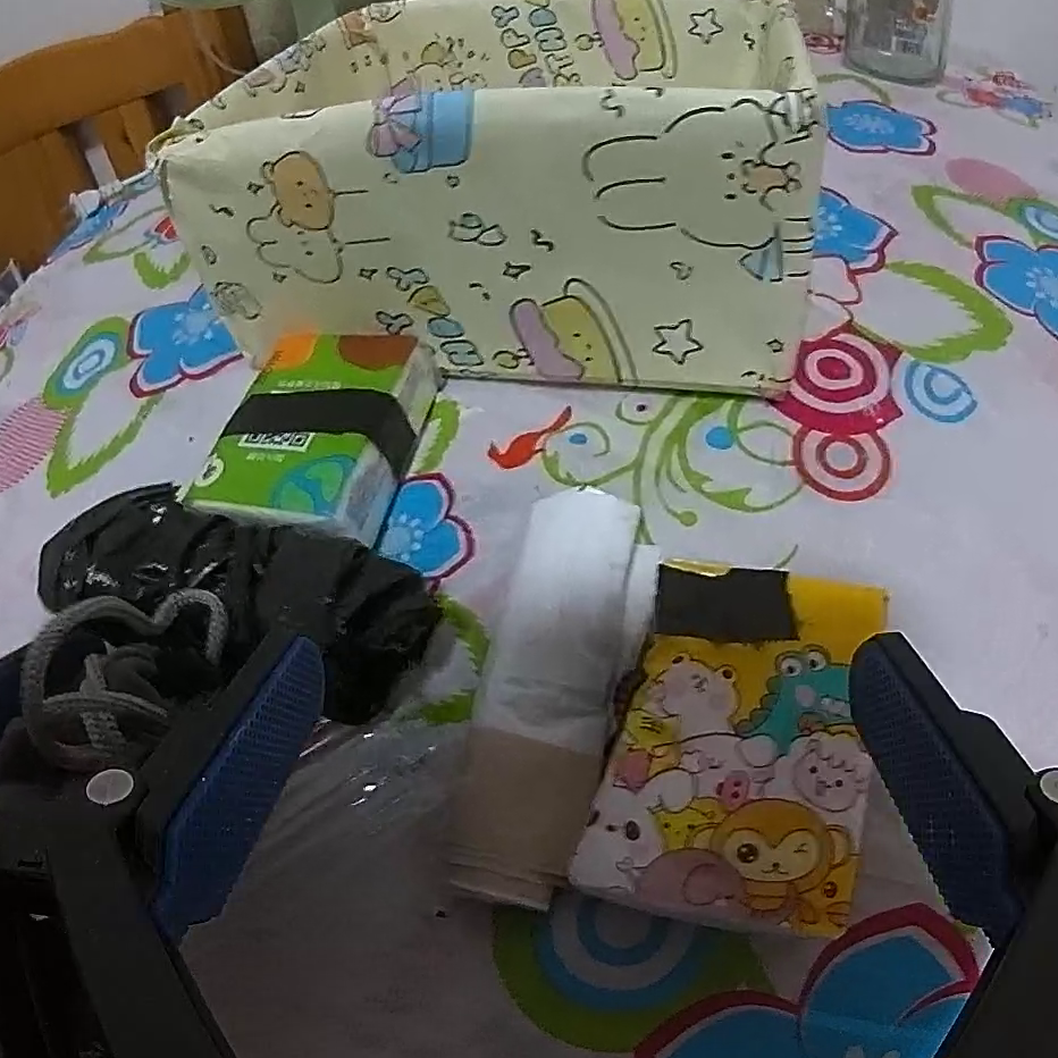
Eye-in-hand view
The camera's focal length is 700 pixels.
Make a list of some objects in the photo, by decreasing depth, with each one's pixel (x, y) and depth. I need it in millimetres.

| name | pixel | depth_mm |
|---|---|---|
| green tissue pack | [325, 436] | 181 |
| white plastic bag roll | [576, 618] | 150 |
| yellow cartoon animal pouch | [732, 791] | 113 |

